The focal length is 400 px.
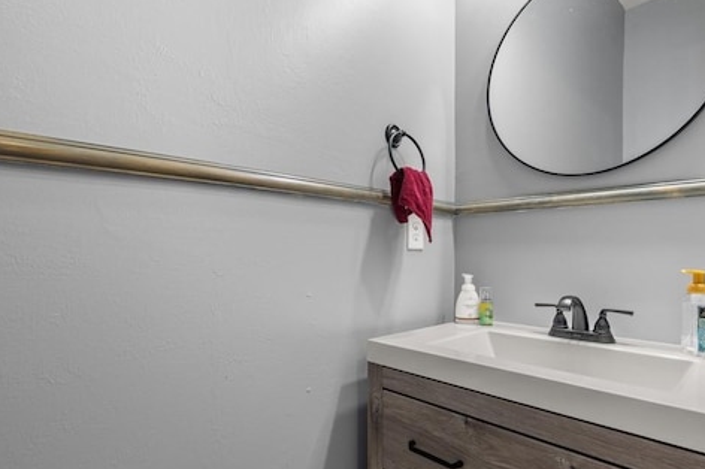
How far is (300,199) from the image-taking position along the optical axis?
0.96m

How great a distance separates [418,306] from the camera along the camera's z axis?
48.5 inches

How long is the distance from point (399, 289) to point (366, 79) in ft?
1.93

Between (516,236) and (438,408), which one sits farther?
(516,236)

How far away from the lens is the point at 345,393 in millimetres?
1016

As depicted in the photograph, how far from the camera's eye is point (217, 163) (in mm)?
836

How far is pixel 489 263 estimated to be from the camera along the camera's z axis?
1276mm

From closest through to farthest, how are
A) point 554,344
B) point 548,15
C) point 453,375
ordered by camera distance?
point 453,375 < point 554,344 < point 548,15

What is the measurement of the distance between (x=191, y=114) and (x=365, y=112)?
1.54ft

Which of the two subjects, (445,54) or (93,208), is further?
(445,54)

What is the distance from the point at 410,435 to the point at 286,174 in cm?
64

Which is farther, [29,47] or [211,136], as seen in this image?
[211,136]

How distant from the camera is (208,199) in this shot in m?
0.82

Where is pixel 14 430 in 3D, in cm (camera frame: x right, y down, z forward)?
(-52, 30, 60)

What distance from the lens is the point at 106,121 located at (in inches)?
28.1

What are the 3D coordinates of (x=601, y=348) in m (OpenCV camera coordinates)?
(0.57, 0.27, 0.91)

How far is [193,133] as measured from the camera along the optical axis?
2.66ft

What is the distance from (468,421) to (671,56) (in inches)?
38.1

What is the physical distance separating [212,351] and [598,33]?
49.0 inches

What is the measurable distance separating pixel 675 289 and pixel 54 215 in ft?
4.17

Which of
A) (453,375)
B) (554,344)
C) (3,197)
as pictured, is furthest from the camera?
(554,344)

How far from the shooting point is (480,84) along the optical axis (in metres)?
1.33

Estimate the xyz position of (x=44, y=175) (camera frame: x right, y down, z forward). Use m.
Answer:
(-0.49, -0.09, 0.65)
